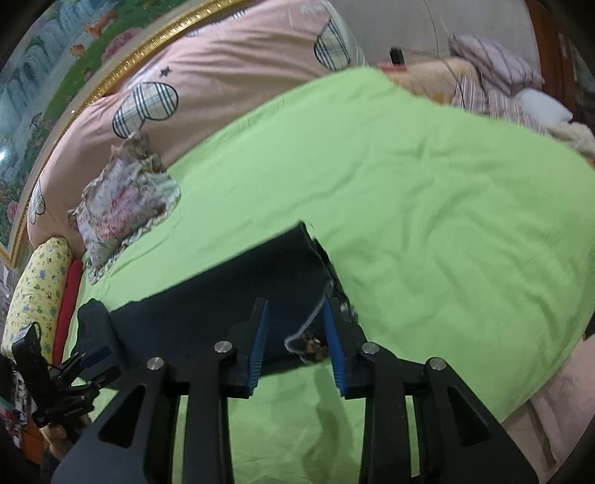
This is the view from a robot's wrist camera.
> What's the depth of the floral pillow at (x=123, y=209) in this frame? Use a full sentence. Answer N/A if you can't see it.
The distance from the camera to the floral pillow at (x=123, y=209) is 482mm.
> Find the distance between point (x=421, y=237) and the camera. Use a full sentence.
The distance between the camera and point (x=421, y=237) comes out to 192mm.
